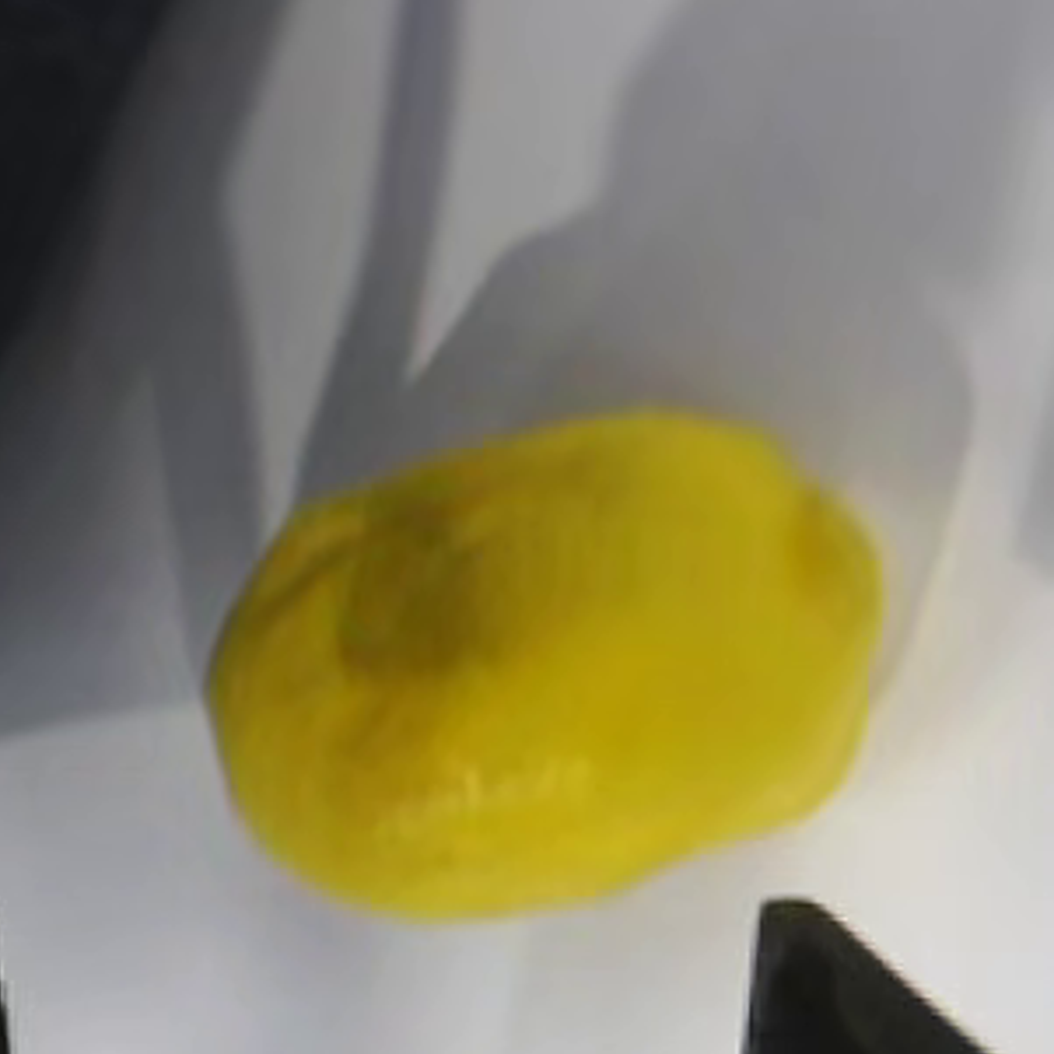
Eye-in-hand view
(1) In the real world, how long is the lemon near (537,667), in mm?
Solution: In real life, the lemon near (537,667) is about 70 millimeters long.
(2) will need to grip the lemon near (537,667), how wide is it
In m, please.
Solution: Measured across, the lemon near (537,667) comes to 0.045 meters.
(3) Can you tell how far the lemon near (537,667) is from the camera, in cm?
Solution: The lemon near (537,667) lies at roughly 15.7 centimeters from the camera.
